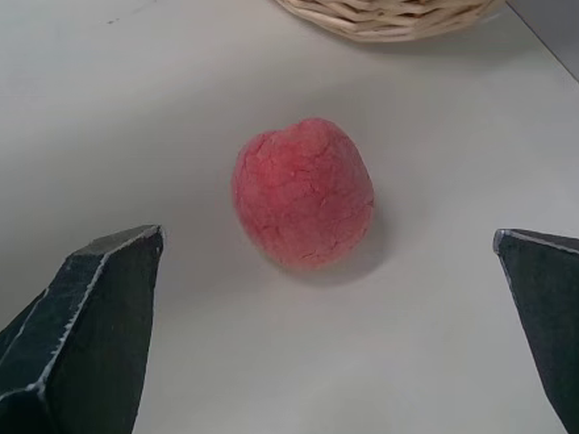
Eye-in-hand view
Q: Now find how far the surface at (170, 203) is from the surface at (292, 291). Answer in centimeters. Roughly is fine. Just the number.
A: 7
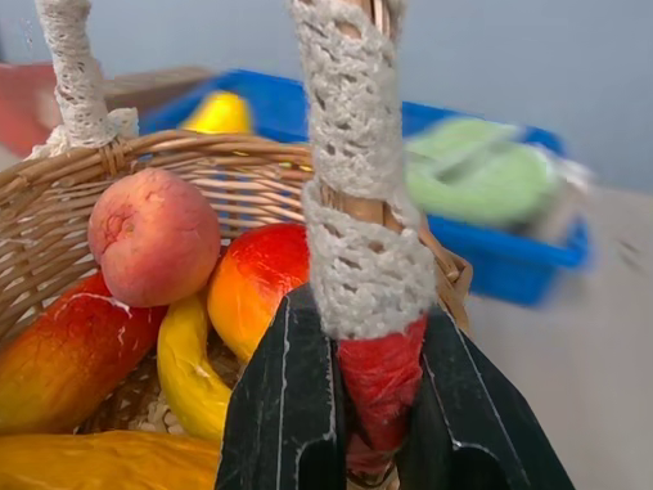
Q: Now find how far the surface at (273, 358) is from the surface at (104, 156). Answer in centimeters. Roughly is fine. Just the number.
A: 19
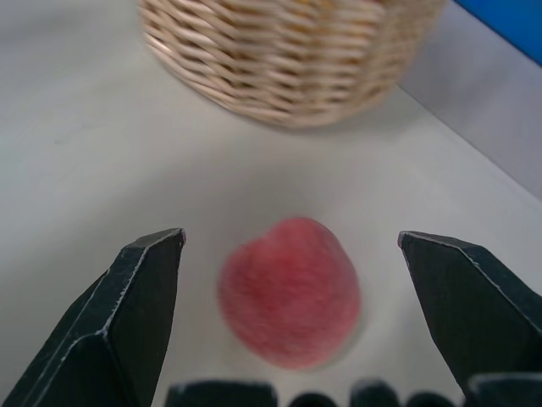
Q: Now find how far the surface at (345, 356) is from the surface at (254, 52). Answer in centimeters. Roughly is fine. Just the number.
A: 15
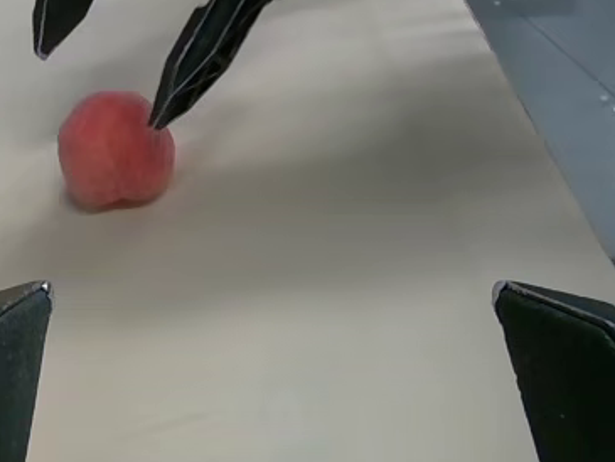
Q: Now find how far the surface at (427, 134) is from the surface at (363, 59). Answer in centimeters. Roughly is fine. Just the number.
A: 7
